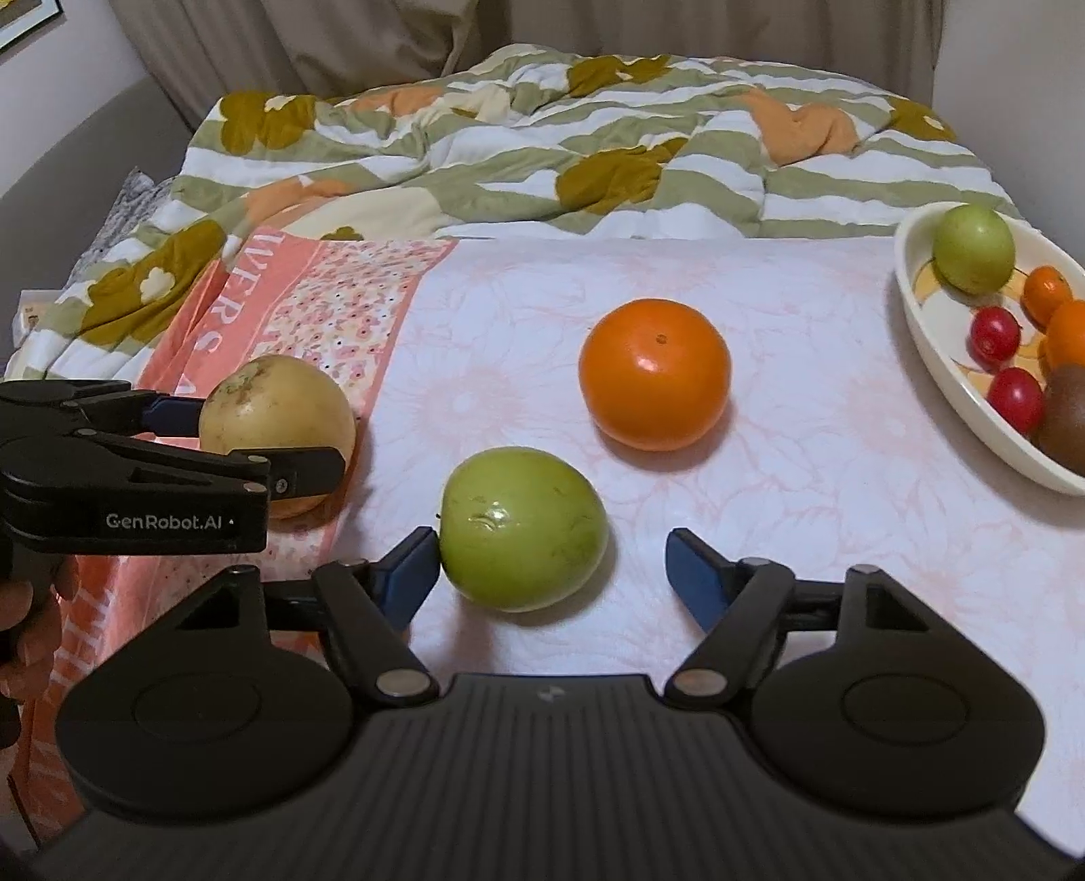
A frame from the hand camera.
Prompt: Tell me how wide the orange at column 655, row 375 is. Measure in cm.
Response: Looks like 5.6 centimeters.

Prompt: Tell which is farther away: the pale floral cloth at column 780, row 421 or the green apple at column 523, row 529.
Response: The pale floral cloth is farther.

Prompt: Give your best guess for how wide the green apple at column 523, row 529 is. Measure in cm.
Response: My estimate is 5.4 centimeters.

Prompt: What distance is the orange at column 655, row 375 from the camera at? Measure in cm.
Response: 17.1 centimeters from the camera.

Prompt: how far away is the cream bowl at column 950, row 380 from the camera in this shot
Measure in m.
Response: 0.160 meters, roughly.

